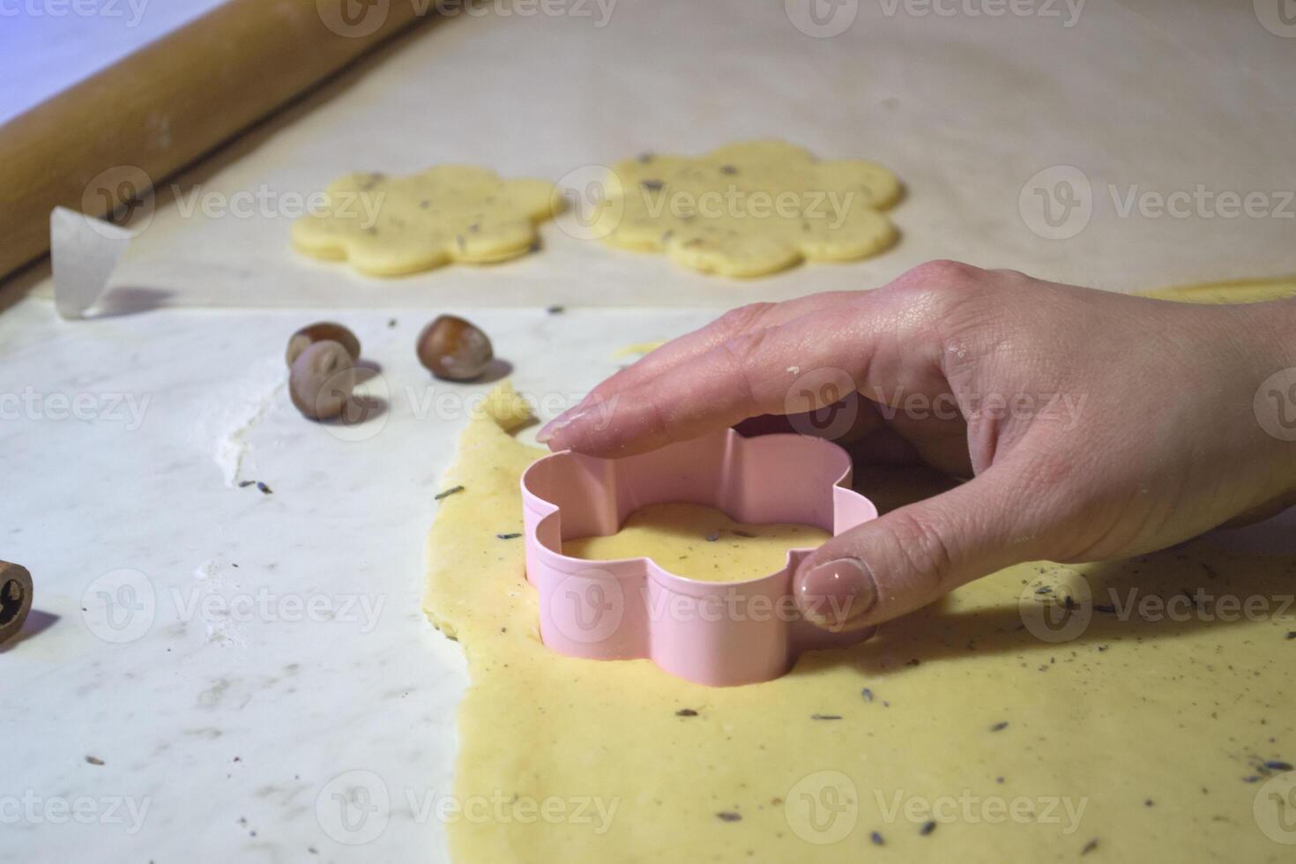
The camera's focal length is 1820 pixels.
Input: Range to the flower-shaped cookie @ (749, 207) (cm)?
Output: The camera is 56.6 centimeters from the flower-shaped cookie @ (749, 207).
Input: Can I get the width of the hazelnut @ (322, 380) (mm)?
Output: 16 millimeters or so.
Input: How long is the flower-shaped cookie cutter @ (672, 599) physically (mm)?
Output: Looks like 68 millimeters.
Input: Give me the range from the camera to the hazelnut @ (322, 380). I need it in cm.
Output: 44.6 centimeters.
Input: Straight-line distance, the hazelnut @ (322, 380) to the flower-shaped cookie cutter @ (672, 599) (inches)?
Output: roughly 5.7 inches
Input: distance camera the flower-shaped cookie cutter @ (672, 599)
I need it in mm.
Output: Roughly 336 millimeters from the viewpoint.
